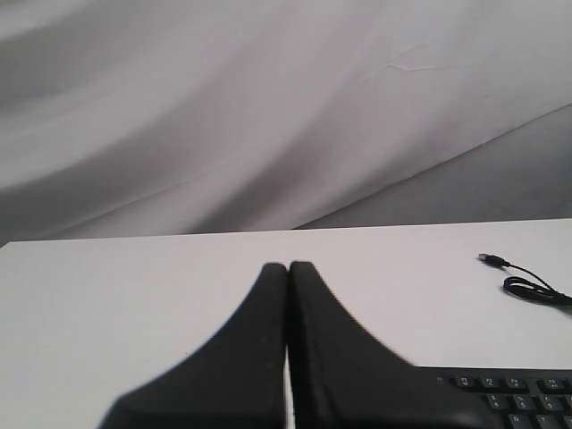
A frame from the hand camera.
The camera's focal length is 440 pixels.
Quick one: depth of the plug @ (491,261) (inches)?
17.1 in
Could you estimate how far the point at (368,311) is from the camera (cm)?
39.9 cm
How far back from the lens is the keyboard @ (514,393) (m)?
0.260 m
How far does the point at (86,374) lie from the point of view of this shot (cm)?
38.1 cm
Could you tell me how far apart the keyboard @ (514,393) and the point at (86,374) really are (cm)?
32.9 cm
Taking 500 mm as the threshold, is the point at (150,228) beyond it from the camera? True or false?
True
